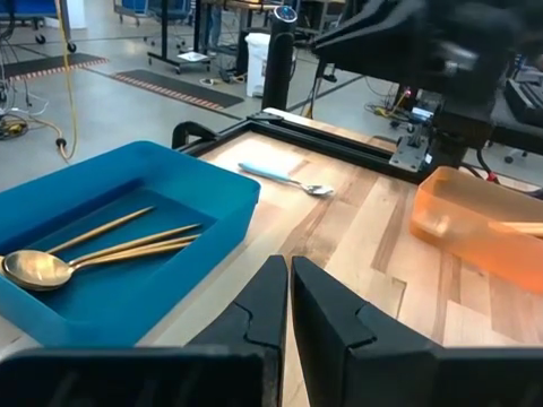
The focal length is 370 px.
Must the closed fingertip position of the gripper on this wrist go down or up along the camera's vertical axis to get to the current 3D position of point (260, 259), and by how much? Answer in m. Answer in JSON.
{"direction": "down", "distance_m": 0.043}

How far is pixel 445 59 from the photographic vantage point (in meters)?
0.270

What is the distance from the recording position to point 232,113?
11.049ft

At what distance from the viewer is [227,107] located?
3.504m

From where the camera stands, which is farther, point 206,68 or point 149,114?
point 206,68

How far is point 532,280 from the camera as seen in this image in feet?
1.424

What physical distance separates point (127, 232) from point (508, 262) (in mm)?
446

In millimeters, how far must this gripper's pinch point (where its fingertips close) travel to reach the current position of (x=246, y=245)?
320

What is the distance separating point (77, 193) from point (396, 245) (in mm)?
392

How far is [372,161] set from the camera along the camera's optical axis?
0.668 metres

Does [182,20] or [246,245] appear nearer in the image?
[246,245]

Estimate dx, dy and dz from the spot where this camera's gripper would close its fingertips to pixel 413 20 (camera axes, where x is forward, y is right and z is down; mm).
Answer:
(153, 95, -149)

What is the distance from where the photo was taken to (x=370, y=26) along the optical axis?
294 mm

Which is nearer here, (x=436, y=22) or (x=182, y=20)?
(x=436, y=22)

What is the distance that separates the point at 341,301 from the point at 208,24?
5121mm

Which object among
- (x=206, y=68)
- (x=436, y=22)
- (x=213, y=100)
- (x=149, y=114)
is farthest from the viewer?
(x=206, y=68)

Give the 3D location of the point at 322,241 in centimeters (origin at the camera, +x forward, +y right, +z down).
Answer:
(45.8, 6.3, 4.7)

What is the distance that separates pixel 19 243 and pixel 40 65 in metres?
4.277

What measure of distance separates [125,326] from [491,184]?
1.686ft

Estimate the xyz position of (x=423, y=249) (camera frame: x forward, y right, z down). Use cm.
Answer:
(47.8, 19.5, 5.9)

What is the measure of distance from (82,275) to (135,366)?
35.5 cm

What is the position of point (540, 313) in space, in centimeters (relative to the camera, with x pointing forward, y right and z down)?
(40.5, 29.1, 12.0)

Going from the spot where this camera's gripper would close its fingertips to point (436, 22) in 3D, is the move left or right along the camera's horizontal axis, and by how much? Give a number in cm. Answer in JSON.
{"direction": "right", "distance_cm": 10.9}

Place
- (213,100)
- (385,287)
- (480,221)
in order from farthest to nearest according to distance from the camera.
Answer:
(213,100) → (480,221) → (385,287)

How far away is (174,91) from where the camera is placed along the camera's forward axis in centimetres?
371.2

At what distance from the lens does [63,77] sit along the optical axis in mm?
3616

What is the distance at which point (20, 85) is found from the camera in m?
3.190
